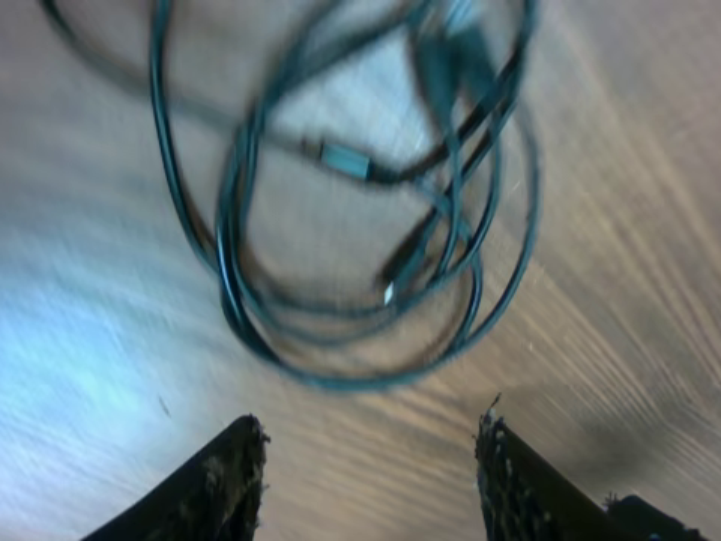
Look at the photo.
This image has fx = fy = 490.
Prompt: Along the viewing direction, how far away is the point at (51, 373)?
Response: ~21.2cm

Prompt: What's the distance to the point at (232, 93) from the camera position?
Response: ~18.9cm

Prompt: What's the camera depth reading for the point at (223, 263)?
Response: ~21.1cm

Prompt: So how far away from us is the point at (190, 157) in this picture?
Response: ~19.4cm

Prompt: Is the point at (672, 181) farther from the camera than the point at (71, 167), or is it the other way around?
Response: The point at (672, 181)

